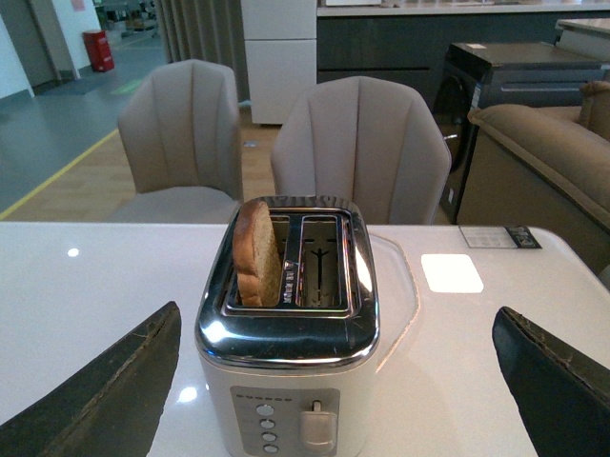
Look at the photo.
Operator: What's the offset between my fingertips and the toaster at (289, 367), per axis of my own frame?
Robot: left: 20 mm, down: 149 mm, forward: 110 mm
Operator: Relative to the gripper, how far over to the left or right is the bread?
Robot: left: 51 mm
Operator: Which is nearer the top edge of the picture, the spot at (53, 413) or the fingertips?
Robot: the fingertips
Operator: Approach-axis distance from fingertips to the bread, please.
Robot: 202 mm
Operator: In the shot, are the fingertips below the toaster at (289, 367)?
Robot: no
